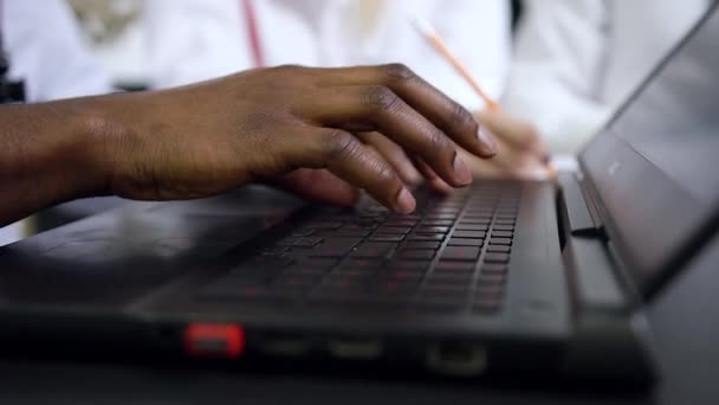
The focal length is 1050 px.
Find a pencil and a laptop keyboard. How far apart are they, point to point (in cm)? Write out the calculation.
Pencil: at (465, 74), depth ~ 73.8 cm
Laptop keyboard: at (387, 256), depth ~ 39.5 cm
Difference across the image ~ 12.7 cm
Depth difference = 73.8 - 39.5 = 34.3 cm
Straight-line distance = sqrt(difference across the image**2 + depth difference**2) = sqrt(12.7**2 + 34.3**2) = 36.6 cm
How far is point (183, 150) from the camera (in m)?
0.44
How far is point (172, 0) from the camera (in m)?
0.84
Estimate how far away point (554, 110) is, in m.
0.97
